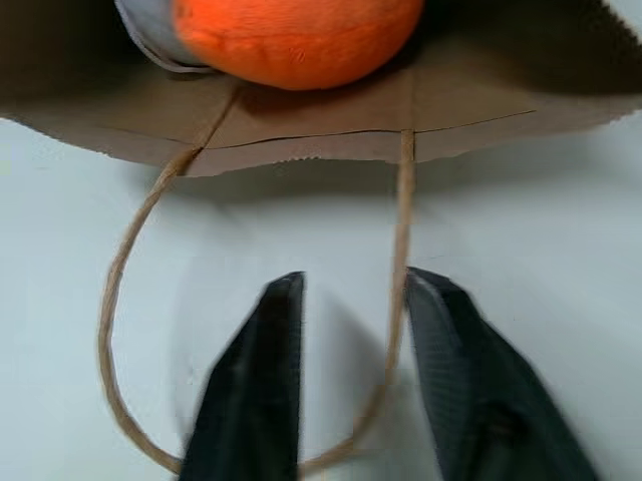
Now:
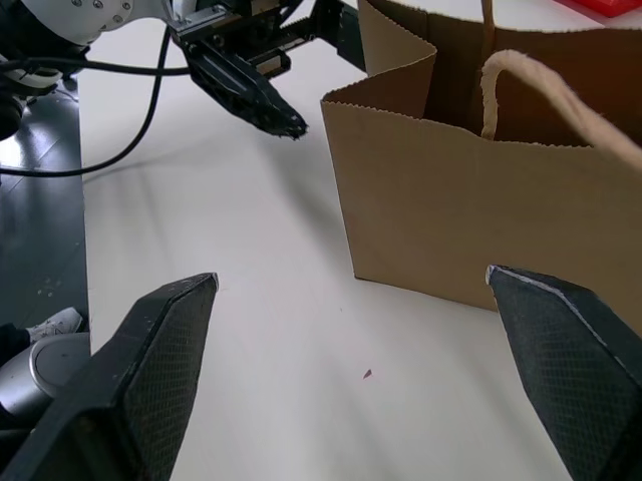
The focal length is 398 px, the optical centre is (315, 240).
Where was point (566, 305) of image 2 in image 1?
on the gripper
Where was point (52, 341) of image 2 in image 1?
out of view
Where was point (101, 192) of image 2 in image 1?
out of view
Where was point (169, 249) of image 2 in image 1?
out of view
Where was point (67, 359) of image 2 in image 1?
out of view
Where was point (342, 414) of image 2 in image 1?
out of view
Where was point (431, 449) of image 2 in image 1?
out of view
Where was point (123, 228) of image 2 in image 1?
out of view
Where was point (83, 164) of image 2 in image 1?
out of view
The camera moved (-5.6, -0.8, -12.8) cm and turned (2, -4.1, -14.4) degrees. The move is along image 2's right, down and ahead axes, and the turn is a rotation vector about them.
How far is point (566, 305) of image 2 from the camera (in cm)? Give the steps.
Same point in image 1: it moves with the camera, so can't triangulate
Depth ≈ 7.2 cm
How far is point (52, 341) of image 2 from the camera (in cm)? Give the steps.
Same point in image 1: out of view, so can't triangulate
Depth ≈ 38.3 cm
